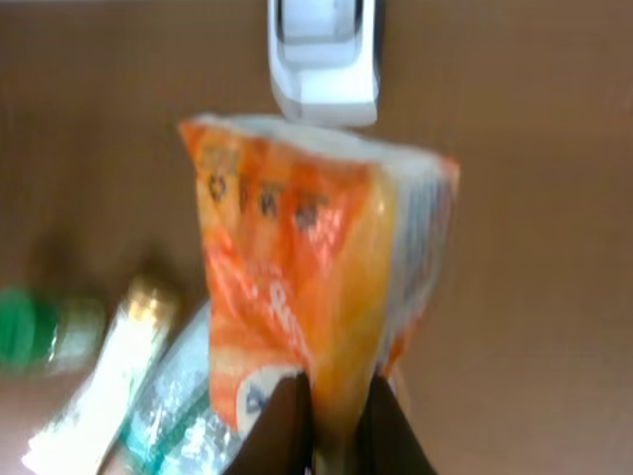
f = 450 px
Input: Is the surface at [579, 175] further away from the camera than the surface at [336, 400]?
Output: Yes
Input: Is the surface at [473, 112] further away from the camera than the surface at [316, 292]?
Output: Yes
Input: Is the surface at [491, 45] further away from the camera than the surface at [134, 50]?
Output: No
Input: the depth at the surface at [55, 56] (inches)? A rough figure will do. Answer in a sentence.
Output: The camera sees the surface at [55, 56] at a depth of 22 in.
